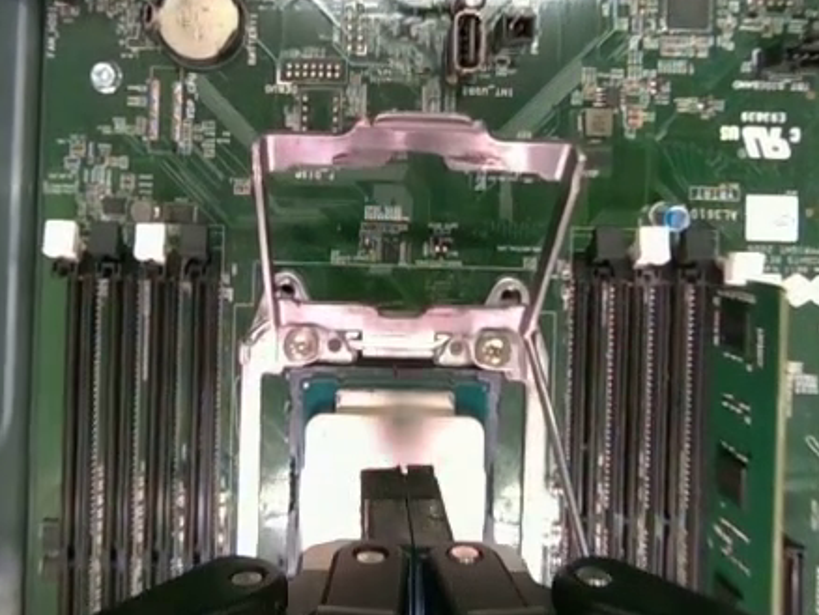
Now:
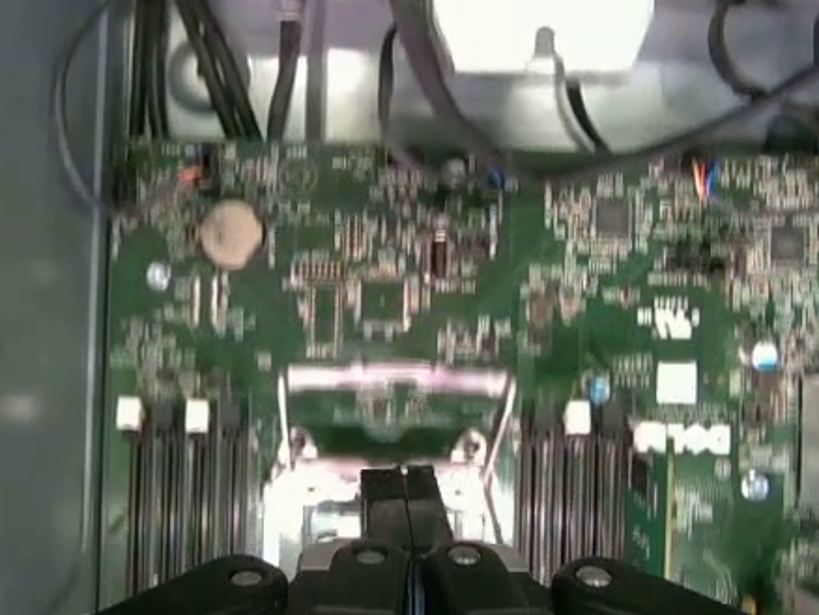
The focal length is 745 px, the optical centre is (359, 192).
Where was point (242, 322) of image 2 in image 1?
[213, 138]
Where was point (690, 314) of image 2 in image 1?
[788, 131]
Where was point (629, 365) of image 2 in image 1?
[710, 194]
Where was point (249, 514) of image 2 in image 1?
[221, 375]
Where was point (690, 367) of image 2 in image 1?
[789, 197]
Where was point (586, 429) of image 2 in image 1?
[664, 258]
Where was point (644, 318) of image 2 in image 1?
[729, 135]
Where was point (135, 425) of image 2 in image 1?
[70, 255]
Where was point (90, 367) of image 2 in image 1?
[15, 188]
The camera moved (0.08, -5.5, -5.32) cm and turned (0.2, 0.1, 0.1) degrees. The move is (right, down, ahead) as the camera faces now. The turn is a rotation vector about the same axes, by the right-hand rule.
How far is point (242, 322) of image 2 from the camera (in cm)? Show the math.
In image 1: (213, 138)
Lens distortion: small
Corrected for the turn = (213, 138) rotated by (-0.2, -0.1, -0.1) degrees = (212, 141)
Shift in y = 141 - 322 = -181 px
Pixels from centre = 141 - 192 = -51 px
Depth = (focal length × move down - pixels from centre × move ahead) / shift = (745 × (-5.5) - (-51) × (-5.32)) / (-181) = (-4097.5 - 271.32) / (-181) = -4368.82 / (-181) = 24.1 cm
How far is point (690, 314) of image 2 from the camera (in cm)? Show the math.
In image 1: (788, 131)
Lens distortion: small
Corrected for the turn = (788, 131) rotated by (-0.2, -0.1, -0.1) degrees = (786, 133)
Shift in y = 133 - 314 = -181 px
Pixels from centre = 133 - 192 = -59 px
Depth = (focal length × move down - pixels from centre × move ahead) / shift = (745 × (-5.5) - (-59) × (-5.32)) / (-181) = (-4097.5 - 313.88) / (-181) = -4411.38 / (-181) = 24.4 cm
